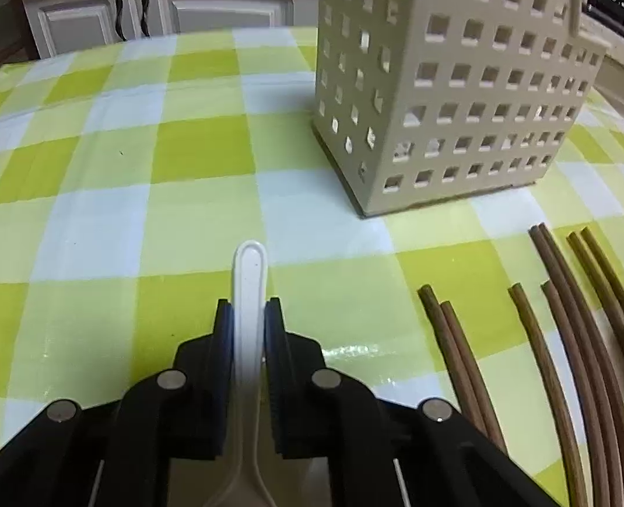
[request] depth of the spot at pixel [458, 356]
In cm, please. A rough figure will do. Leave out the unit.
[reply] 13
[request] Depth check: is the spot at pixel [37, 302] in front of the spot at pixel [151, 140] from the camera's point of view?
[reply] yes
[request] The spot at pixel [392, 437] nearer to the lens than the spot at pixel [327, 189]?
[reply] yes
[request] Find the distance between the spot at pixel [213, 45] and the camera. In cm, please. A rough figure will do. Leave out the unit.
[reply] 28
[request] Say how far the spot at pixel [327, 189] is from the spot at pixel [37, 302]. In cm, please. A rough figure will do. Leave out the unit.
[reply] 15
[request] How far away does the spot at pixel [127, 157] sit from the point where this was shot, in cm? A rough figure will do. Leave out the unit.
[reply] 18
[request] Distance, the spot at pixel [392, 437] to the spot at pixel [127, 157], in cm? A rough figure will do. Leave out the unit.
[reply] 19
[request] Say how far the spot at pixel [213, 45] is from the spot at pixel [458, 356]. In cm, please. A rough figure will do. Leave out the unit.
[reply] 31
